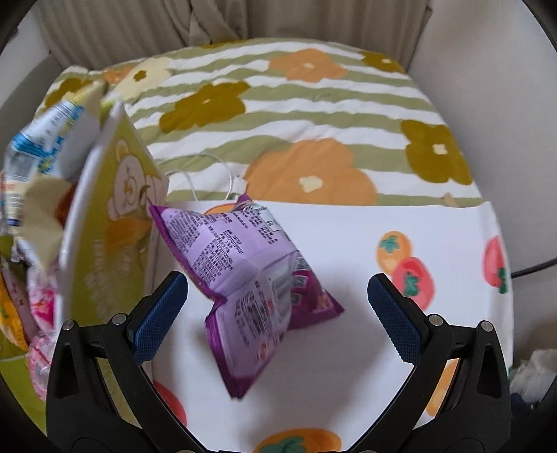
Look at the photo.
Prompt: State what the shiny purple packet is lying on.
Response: On a white cloth with colourful prints.

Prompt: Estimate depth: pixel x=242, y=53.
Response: As far as I can tell, pixel x=242, y=53 is 0.698 meters from the camera.

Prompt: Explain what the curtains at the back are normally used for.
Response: Curtains are normally used to cover a window and block light.

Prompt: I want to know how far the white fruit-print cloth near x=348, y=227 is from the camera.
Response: Seen from the camera, the white fruit-print cloth near x=348, y=227 lies at a depth of 0.218 meters.

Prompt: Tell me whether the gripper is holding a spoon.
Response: No, there is no spoon in the gripper.

